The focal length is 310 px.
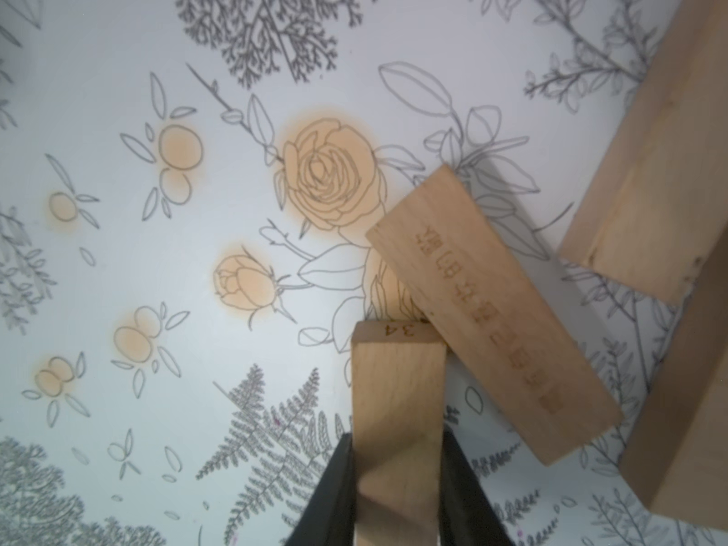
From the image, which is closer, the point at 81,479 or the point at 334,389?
the point at 334,389

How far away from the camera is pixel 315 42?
8.2 centimetres

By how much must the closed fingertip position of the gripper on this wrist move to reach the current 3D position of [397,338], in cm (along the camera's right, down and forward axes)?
(-0.1, -3.5, -1.5)

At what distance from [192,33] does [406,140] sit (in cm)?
6.3

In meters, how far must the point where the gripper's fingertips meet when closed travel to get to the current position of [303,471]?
0.037

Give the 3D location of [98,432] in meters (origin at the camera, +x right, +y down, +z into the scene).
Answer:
(-0.096, 0.054, 0.120)

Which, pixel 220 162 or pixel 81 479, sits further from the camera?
pixel 81 479

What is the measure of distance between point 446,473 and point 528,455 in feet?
0.125

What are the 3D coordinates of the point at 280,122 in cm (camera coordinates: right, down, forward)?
(-2.2, -3.9, 8.8)

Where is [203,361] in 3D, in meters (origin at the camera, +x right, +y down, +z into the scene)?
(-0.053, 0.028, 0.107)

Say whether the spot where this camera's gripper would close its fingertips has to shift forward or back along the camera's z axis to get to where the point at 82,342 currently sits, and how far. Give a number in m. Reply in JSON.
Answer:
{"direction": "forward", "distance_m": 0.019}

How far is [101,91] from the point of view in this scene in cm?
9.5

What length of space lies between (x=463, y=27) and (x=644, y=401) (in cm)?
11.1

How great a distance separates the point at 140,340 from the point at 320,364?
61 millimetres

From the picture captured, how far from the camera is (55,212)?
105 millimetres

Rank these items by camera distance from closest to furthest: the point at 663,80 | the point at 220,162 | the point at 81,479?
the point at 663,80 < the point at 220,162 < the point at 81,479

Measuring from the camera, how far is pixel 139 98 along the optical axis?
0.306ft

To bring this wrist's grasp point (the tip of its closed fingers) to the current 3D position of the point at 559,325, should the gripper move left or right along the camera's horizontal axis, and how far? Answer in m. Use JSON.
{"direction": "right", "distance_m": 0.038}

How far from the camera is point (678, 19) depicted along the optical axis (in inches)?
2.53

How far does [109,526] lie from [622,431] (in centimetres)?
19.0

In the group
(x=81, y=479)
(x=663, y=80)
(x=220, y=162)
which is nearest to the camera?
(x=663, y=80)

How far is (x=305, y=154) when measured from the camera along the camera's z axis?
88 mm

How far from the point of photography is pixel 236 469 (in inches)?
4.49

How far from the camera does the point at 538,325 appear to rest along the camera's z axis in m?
0.071

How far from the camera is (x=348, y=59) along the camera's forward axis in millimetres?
81

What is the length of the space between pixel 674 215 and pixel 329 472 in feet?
0.320
